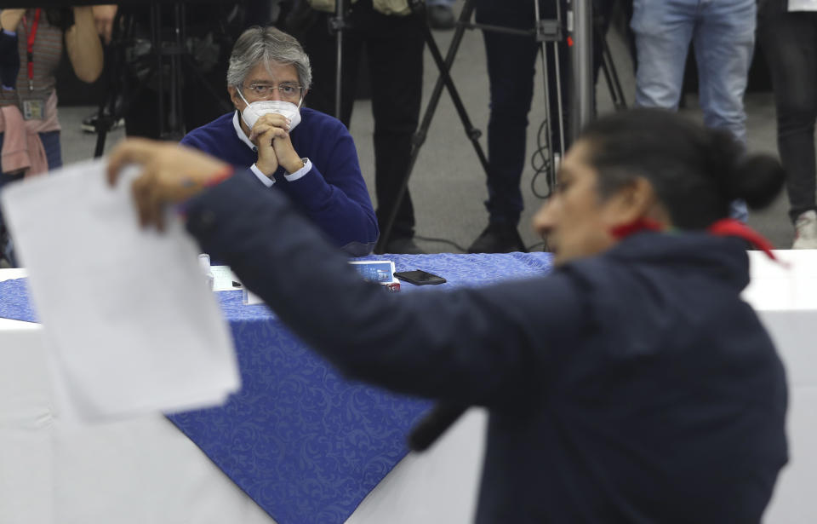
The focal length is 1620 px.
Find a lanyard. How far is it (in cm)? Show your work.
Pixel: (31, 48)
Endpoints: (29, 90), (37, 8)
Size in pixels = √((37 − 29)² + (90 − 8)²) = 82 px
True size ≈ 24.0 cm
Depth = focal length × true size / size in pixels = 1620 × 24.0 / 82 = 474.1 cm
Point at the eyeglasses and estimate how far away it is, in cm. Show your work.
Pixel: (270, 90)
Endpoints: (244, 88), (302, 92)
Size in pixels = √((302 − 244)² + (92 − 88)²) = 58 px
True size ≈ 13.4 cm
Depth = focal length × true size / size in pixels = 1620 × 13.4 / 58 = 374.3 cm
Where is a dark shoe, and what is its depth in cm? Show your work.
Pixel: (498, 240)
Endpoints: (471, 244), (521, 238)
Size in pixels = √((521 − 471)² + (244 − 238)²) = 50 px
True size ≈ 15.1 cm
Depth = focal length × true size / size in pixels = 1620 × 15.1 / 50 = 489.2 cm
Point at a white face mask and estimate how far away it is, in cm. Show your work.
Pixel: (270, 109)
Endpoints: (242, 111), (299, 113)
Size in pixels = √((299 − 242)² + (113 − 111)²) = 57 px
True size ≈ 13.2 cm
Depth = focal length × true size / size in pixels = 1620 × 13.2 / 57 = 375.2 cm
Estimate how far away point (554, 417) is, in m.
2.22
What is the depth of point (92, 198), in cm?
222.9
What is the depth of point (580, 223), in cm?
227.2
